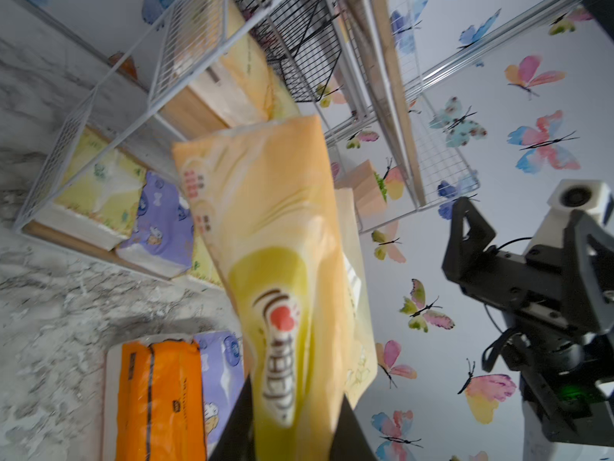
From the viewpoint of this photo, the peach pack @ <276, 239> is 5.5 centimeters away.
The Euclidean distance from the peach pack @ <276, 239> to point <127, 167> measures 40.4 centimeters.
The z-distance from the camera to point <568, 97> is 67.0 centimeters.
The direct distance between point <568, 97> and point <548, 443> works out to 72.9 centimeters.
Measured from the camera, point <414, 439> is 69.0 centimeters away.
